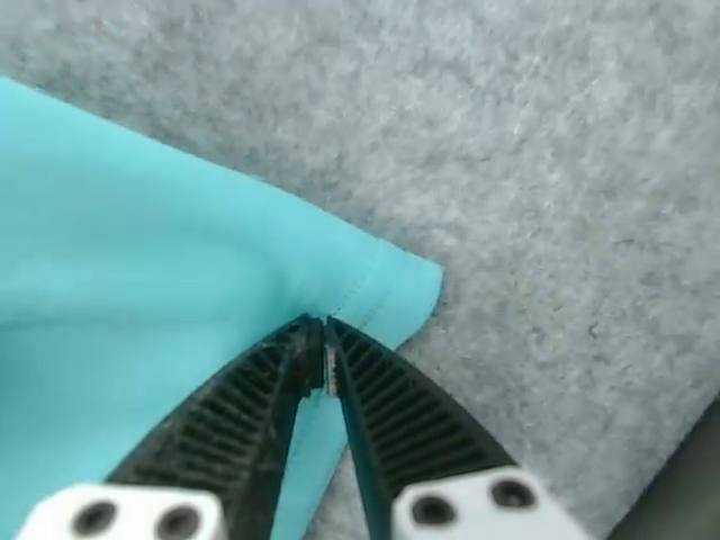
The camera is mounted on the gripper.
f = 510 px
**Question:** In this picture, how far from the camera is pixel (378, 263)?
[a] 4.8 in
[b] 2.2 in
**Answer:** [a] 4.8 in

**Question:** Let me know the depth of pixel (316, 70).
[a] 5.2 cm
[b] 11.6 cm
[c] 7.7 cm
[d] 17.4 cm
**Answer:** [b] 11.6 cm

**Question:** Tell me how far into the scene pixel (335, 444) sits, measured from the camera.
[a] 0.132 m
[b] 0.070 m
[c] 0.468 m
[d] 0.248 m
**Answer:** [a] 0.132 m

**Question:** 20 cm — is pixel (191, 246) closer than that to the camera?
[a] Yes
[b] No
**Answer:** [a] Yes

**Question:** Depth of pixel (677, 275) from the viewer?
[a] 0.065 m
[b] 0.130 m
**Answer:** [b] 0.130 m

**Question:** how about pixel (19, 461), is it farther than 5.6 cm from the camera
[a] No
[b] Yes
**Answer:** [b] Yes

